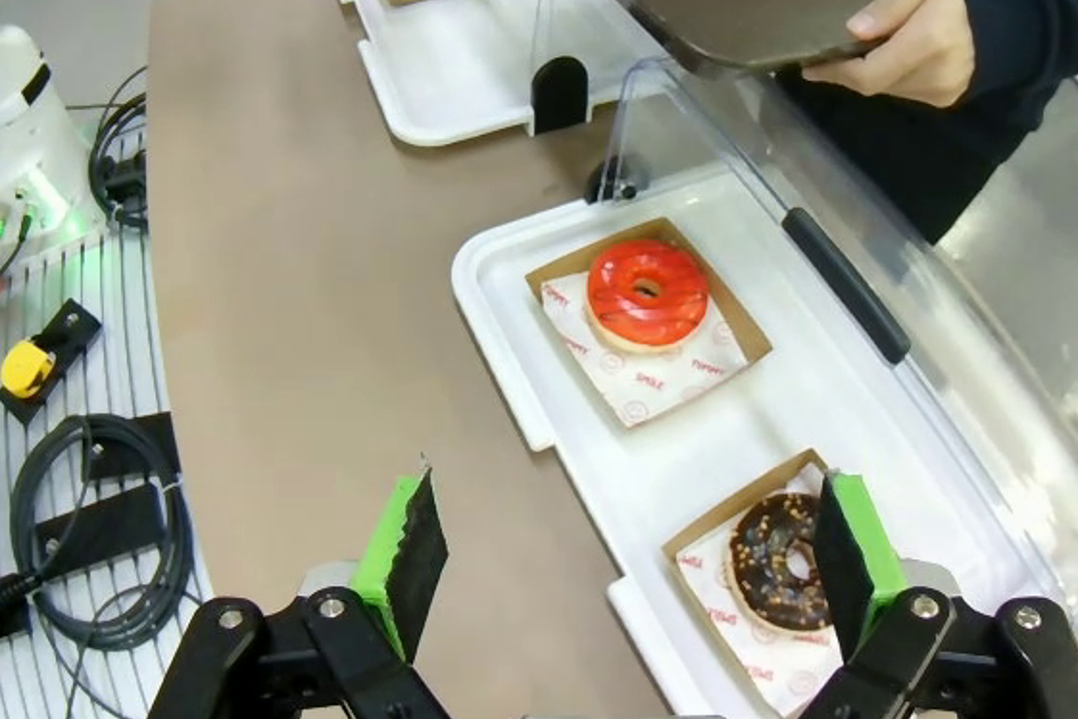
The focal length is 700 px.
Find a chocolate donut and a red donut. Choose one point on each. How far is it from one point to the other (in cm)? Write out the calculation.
Chocolate donut: at (777, 527), depth ≈ 41.5 cm
Red donut: at (648, 291), depth ≈ 50.8 cm
Gap across the image ≈ 16.8 cm
Depth gap = 50.8 - 41.5 = 9.3 cm
Total distance = √(gap across the image² + depth gap²) = √(16.8² + 9.3²) = 19.2 cm
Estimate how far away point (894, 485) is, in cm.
47.1
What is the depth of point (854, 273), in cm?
33.3
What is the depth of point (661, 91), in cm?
46.0
